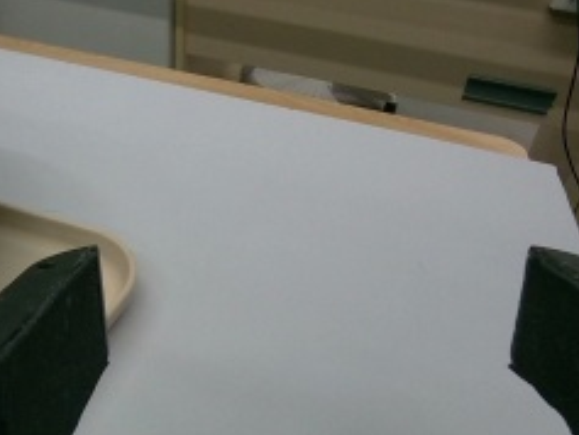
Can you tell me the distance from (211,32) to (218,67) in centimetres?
13.0

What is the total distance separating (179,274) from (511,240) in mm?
188

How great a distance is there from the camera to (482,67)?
1354 millimetres

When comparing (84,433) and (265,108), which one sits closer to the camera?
(84,433)

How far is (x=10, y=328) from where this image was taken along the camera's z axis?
67 millimetres

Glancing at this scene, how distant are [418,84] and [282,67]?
364 mm

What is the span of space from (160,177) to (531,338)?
0.819 ft

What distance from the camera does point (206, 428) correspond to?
0.173 meters

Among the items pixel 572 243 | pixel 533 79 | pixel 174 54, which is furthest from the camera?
pixel 174 54

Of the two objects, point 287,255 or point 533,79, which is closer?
point 287,255

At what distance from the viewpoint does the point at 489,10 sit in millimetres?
1283

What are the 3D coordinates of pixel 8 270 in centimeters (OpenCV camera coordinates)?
(-12.1, 2.3, 22.1)

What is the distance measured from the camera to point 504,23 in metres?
1.291

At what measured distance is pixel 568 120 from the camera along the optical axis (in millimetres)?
1370

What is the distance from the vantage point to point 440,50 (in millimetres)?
1350

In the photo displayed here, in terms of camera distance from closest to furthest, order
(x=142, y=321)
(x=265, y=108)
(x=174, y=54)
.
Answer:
(x=142, y=321)
(x=265, y=108)
(x=174, y=54)

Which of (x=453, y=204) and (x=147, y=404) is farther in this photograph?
(x=453, y=204)

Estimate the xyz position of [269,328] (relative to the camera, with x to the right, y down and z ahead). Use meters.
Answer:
(-0.008, 0.046, 0.217)

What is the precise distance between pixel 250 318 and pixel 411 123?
33.1 cm

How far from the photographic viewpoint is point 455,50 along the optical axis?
1343 millimetres

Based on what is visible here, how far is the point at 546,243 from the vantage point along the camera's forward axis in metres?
0.308

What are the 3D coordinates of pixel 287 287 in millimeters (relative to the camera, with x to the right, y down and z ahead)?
(-2, 32, 242)

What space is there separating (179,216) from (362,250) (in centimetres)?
9.7
